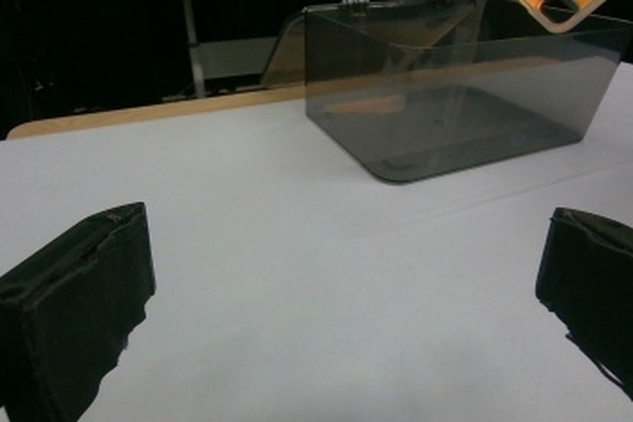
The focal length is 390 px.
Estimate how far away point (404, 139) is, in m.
0.27
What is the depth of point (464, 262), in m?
0.23
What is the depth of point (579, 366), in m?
0.17
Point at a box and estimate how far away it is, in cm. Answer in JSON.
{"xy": [449, 91], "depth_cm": 26.0}
